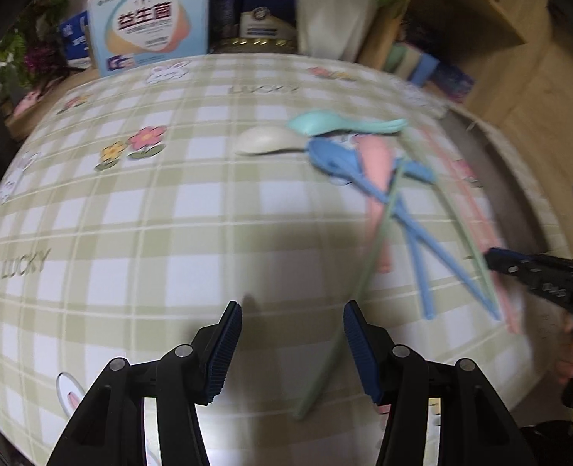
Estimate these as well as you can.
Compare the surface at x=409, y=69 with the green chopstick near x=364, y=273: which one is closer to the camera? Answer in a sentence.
Comparing the surface at x=409, y=69 and the green chopstick near x=364, y=273, the smaller distance from the camera belongs to the green chopstick near x=364, y=273.
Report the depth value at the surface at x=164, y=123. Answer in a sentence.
In camera coordinates, the surface at x=164, y=123 has a depth of 0.215 meters.
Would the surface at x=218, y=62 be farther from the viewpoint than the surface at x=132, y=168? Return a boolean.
true
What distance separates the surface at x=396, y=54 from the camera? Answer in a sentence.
The distance between the lens and the surface at x=396, y=54 is 0.375 meters.
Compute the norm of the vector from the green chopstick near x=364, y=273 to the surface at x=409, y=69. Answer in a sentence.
In the real scene, the green chopstick near x=364, y=273 and the surface at x=409, y=69 are separated by 0.585 meters, point to point.
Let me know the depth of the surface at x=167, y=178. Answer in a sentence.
The camera is separated from the surface at x=167, y=178 by 0.176 meters.
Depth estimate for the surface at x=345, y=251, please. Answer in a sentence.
Along the camera's viewing axis, the surface at x=345, y=251 is 0.166 meters out.
